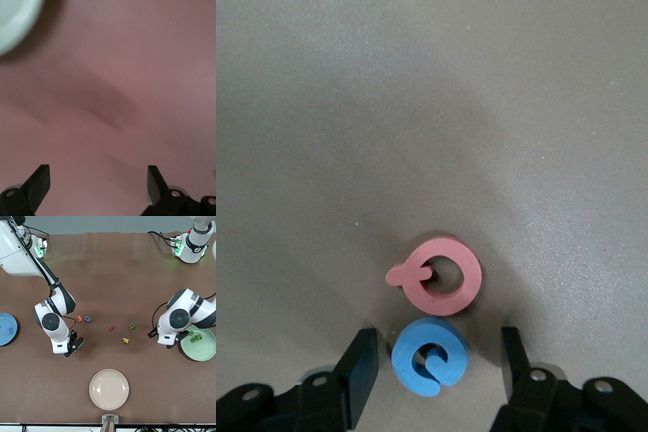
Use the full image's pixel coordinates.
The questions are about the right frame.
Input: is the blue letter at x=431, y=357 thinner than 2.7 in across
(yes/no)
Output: Yes
